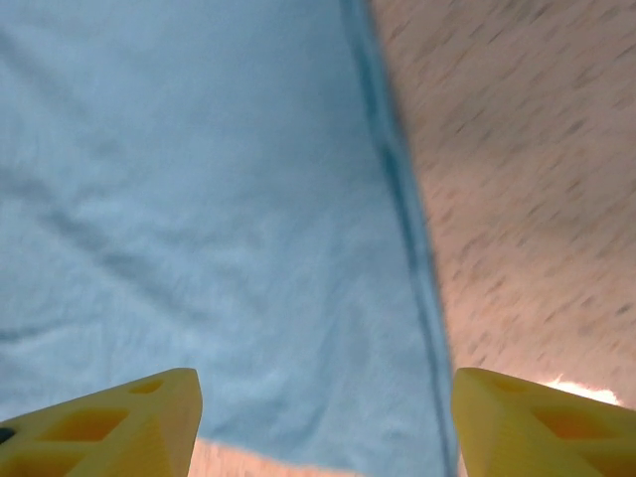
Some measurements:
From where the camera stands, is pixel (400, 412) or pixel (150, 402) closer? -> pixel (150, 402)
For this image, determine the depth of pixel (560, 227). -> approx. 12.4 cm
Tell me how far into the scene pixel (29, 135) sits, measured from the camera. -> approx. 25.5 cm
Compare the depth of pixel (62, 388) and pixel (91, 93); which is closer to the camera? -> pixel (91, 93)
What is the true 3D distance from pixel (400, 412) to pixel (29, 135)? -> approx. 28.3 cm
